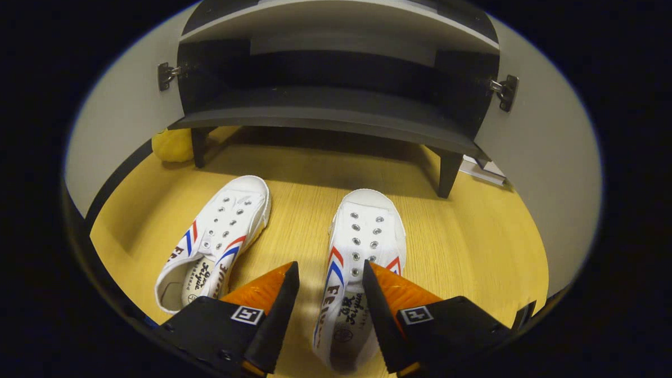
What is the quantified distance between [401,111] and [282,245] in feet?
0.88

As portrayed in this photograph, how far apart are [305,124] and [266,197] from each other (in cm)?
10.4

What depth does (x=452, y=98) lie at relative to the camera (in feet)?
0.79

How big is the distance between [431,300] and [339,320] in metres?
0.08

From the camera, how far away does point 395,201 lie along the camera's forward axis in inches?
10.32

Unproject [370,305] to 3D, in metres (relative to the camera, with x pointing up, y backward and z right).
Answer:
(-0.088, -0.096, 0.024)

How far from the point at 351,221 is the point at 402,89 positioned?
0.38m

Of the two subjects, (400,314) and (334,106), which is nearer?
(400,314)

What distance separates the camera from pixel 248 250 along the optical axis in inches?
6.92

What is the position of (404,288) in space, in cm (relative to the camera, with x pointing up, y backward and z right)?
(-7.5, -9.6, 4.6)

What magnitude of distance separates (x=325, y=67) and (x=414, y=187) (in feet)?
1.14

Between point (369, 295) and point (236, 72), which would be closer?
point (369, 295)

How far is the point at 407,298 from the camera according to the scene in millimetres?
85

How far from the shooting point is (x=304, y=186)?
25.9 centimetres

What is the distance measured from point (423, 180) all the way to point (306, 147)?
231 mm

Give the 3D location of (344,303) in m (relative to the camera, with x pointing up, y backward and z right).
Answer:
(-0.108, -0.121, 0.008)

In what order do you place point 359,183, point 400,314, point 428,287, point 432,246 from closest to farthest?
point 400,314, point 428,287, point 432,246, point 359,183

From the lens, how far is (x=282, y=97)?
23.7 centimetres

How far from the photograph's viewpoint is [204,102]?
0.769ft

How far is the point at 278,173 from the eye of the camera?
272 millimetres

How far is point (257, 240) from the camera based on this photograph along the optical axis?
187mm

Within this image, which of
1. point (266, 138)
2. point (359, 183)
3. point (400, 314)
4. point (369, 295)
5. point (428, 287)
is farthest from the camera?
point (266, 138)

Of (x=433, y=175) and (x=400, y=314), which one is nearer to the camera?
(x=400, y=314)
